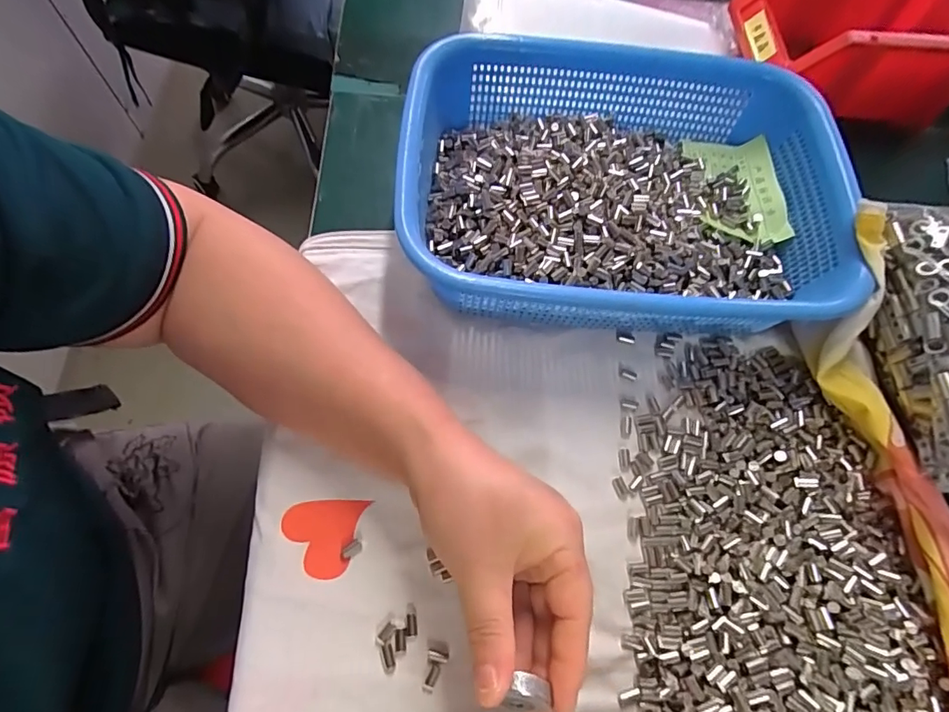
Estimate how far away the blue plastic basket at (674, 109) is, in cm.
34.1
